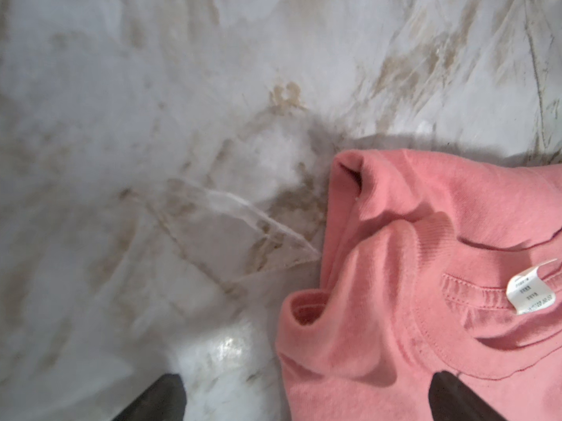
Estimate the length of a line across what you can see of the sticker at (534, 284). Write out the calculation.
Actual span ≈ 2.6 cm
Edge pixels: (528, 268), (543, 308)
Apparent span = sqrt((543 - 528)^2 + (308 - 268)^2) = 43 px
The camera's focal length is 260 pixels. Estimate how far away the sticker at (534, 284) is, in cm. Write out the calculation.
Depth = focal length * actual span / apparent span = 260 * 2.6 / 43 = 15.7 cm
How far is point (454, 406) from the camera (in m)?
0.081
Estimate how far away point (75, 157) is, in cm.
7.3
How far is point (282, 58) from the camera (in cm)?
9.0
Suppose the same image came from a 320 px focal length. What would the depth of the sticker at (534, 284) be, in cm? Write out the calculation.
Depth = focal length * actual span / apparent span = 320 * 2.6 / 43 = 19.3 cm
